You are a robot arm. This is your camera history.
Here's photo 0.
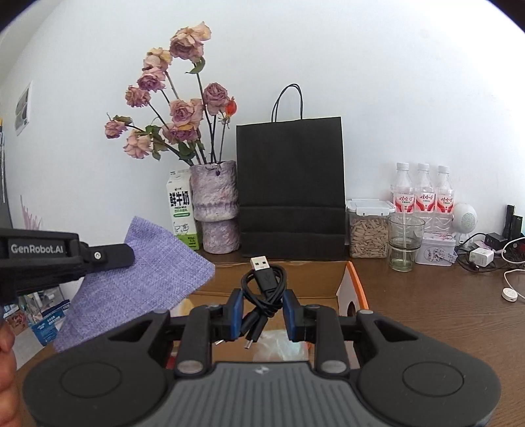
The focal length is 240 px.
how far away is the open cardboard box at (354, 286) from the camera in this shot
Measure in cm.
Approx. 31.8 centimetres

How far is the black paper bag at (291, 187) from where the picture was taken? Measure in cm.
Approx. 54.7 centimetres

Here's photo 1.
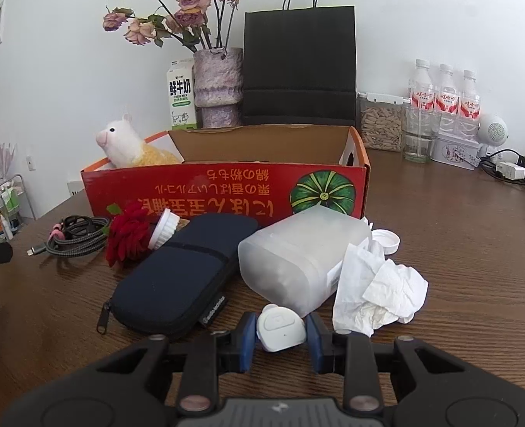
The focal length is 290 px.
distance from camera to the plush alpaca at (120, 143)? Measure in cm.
Approx. 33.3 centimetres

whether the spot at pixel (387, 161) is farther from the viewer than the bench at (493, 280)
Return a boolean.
True

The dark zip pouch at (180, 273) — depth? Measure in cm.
Approx. 18.5 centimetres

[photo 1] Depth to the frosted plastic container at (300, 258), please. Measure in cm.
Approx. 17.5 centimetres

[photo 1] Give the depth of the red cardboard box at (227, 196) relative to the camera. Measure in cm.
Approx. 27.8 centimetres

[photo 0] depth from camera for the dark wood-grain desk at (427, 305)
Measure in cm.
Approx. 34.1 centimetres

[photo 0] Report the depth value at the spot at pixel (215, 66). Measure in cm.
Approx. 59.2 centimetres

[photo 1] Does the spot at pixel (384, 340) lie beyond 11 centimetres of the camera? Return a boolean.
True

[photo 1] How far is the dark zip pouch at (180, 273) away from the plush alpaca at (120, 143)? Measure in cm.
Approx. 23.6 centimetres

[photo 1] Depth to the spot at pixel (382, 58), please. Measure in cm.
Approx. 58.7 centimetres

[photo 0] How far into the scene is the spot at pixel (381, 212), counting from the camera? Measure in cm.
Approx. 49.8 centimetres

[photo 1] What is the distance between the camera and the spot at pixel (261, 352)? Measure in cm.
Approx. 15.9 centimetres

